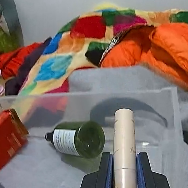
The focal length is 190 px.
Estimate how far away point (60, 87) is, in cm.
51.4
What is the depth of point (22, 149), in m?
0.256
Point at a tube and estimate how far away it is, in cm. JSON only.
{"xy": [124, 154], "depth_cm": 11.5}
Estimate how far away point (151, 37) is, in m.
0.420
